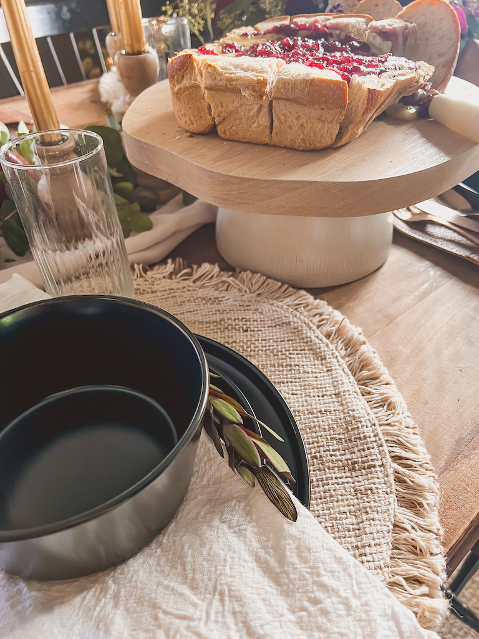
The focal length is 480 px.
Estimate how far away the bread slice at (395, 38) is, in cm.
61.7
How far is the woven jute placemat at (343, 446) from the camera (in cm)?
38.5
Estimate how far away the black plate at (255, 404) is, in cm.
33.9
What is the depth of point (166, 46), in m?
0.757
